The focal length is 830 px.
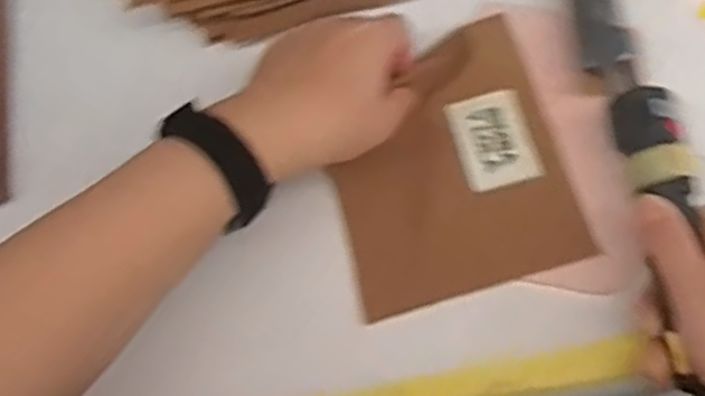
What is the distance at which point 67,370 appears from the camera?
37.0 cm

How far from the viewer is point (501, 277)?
18.84 inches

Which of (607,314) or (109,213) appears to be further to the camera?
(607,314)

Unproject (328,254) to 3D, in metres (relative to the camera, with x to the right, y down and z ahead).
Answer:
(-0.014, 0.032, 0.488)

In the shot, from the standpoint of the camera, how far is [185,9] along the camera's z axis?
51.7 centimetres

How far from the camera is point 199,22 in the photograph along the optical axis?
1.727ft

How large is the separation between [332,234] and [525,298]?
0.380ft

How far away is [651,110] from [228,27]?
0.870 feet

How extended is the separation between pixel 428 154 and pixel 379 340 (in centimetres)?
11.1

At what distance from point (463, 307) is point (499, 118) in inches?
4.55

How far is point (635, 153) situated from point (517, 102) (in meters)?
0.08

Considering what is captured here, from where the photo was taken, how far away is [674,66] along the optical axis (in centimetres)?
51.8

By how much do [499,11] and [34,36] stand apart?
0.32 metres

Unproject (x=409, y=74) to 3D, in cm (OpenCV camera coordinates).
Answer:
(3.6, -7.8, 51.0)

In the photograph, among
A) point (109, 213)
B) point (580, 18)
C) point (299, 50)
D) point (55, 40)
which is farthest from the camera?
point (55, 40)

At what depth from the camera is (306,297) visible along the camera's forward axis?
486 millimetres

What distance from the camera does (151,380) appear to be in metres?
0.48

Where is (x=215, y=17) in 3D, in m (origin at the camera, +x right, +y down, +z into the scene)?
(-0.087, -0.116, 0.519)

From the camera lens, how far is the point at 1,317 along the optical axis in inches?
13.54

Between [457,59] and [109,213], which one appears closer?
[109,213]

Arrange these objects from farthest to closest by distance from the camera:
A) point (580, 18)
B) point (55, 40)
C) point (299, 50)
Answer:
1. point (55, 40)
2. point (580, 18)
3. point (299, 50)

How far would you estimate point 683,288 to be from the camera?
0.40 meters

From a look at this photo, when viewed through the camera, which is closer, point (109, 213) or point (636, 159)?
point (109, 213)
